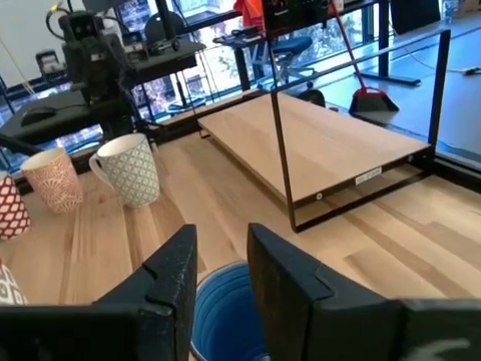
* **the patterned mug at (47, 168) end-to-end length:** 12.6 cm
* **the patterned mug at (47, 168) width, estimated:** 7.5 cm
* **closer one (the blue mug at (227, 340), the patterned mug at (47, 168)):** the blue mug
